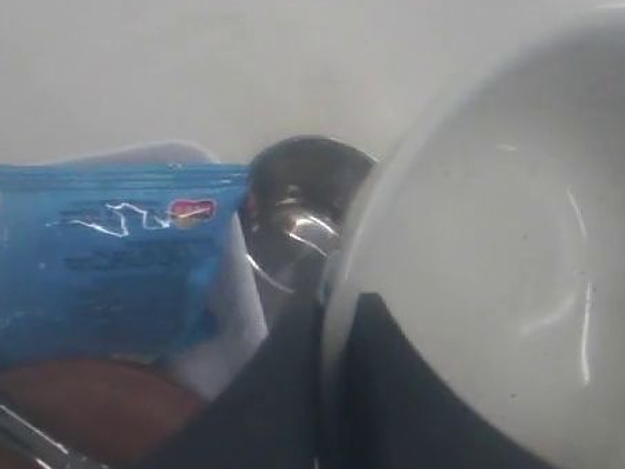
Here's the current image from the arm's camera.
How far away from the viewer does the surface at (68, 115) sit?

34cm

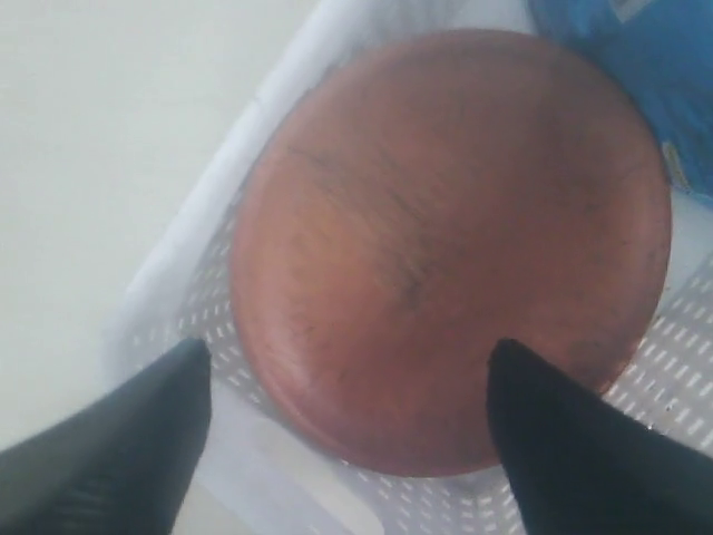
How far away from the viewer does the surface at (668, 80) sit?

15cm

